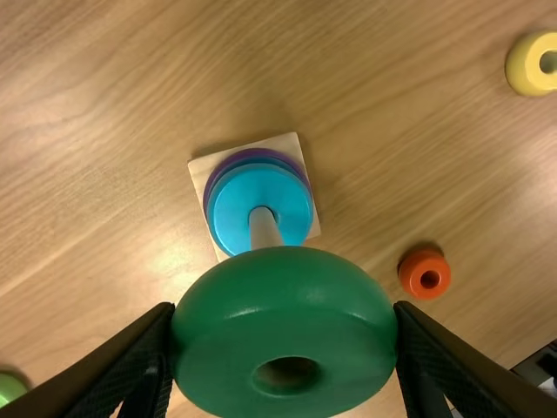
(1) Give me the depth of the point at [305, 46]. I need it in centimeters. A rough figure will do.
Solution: 26 cm
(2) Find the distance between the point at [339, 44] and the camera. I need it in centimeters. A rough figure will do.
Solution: 26 cm
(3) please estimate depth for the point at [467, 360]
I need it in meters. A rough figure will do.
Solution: 0.06 m
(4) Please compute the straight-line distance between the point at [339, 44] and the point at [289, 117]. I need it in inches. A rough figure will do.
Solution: 3 in
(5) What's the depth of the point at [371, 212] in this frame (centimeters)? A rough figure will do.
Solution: 29 cm
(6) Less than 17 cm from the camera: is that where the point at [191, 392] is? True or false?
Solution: true
